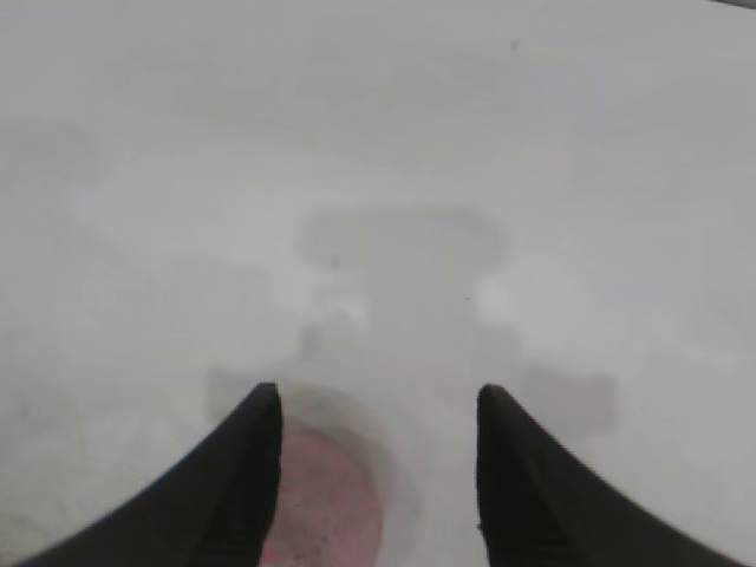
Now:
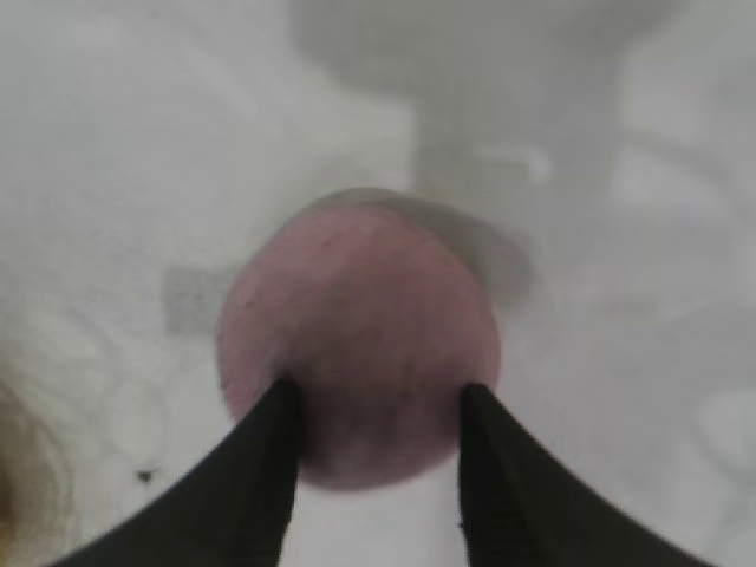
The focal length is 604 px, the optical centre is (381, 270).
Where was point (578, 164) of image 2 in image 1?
[418, 378]
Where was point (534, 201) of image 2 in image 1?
[397, 401]
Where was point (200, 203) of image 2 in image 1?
[187, 424]
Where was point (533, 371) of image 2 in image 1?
[413, 517]
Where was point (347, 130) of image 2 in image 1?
[283, 368]
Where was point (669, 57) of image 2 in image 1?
[455, 317]
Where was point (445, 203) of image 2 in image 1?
[346, 408]
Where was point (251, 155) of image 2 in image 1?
[223, 389]
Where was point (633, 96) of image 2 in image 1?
[441, 338]
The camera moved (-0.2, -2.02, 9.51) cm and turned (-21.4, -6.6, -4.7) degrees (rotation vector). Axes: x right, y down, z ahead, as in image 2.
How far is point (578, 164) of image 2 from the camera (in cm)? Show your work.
Same point in image 1: (418, 378)
Lens distortion: small
With the camera's turn undone = (418, 378) rotated by (21.4, 6.6, 4.7) degrees = (490, 155)
Disparity in x = 490 - 578 = -88 px
Pixels from centre = 490 - 381 = 109 px
Depth = (focal length * move right - pixels from centre * move ahead) / disparity = (604 * (-0.2) - 109 * 9.51) / (-88) = (-120.8 - 1036.59) / (-88) = -1157.39 / (-88) = 13.2 cm
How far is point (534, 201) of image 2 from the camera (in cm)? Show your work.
Same point in image 1: (397, 401)
Lens distortion: small
With the camera's turn undone = (397, 401) rotated by (21.4, 6.6, 4.7) degrees = (466, 177)
Disparity in x = 466 - 534 = -68 px
Pixels from centre = 466 - 381 = 85 px
Depth = (focal length * move right - pixels from centre * move ahead) / disparity = (604 * (-0.2) - 85 * 9.51) / (-68) = (-120.8 - 808.35) / (-68) = -929.15 / (-68) = 13.7 cm
